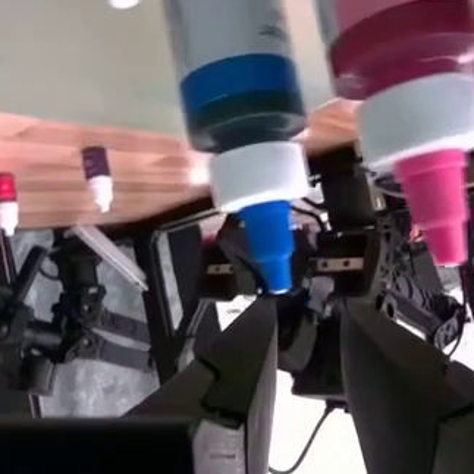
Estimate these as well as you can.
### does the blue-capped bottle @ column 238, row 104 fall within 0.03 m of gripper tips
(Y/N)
N

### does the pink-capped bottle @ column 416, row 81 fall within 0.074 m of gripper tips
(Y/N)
Y

